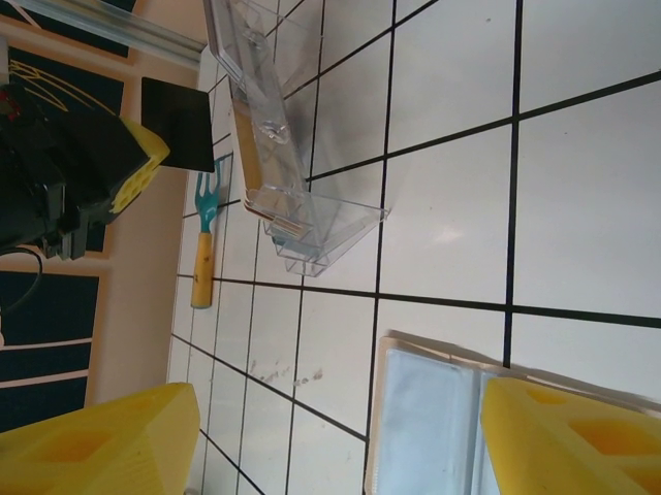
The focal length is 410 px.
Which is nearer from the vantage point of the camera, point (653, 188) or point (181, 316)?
point (653, 188)

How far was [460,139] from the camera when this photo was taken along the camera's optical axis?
9.53 inches

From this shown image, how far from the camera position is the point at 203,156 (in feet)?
1.040

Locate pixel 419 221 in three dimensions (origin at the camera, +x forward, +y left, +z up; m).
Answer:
(0.262, -0.057, 0.020)

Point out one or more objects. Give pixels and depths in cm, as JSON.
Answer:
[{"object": "yellow handle", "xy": [203, 242], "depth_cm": 54.5}, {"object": "dark card", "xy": [178, 124], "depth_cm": 31.5}, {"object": "card holder", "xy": [429, 433], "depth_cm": 22.9}]

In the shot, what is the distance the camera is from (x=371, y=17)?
1.069ft

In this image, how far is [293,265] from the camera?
14.84 inches

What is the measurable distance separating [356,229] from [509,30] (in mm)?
157

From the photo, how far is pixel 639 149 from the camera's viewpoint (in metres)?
0.167

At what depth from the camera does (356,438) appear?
0.947 ft

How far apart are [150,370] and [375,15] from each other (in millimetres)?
675

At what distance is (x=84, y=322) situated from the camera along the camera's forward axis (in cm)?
67.8

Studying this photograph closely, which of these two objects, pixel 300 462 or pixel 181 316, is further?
pixel 181 316

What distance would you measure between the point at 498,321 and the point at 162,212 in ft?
2.208

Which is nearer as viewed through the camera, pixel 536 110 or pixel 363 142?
pixel 536 110

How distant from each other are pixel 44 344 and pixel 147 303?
6.40 inches

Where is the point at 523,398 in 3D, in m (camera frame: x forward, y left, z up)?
(0.077, -0.037, -0.028)

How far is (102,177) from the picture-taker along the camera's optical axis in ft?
0.805
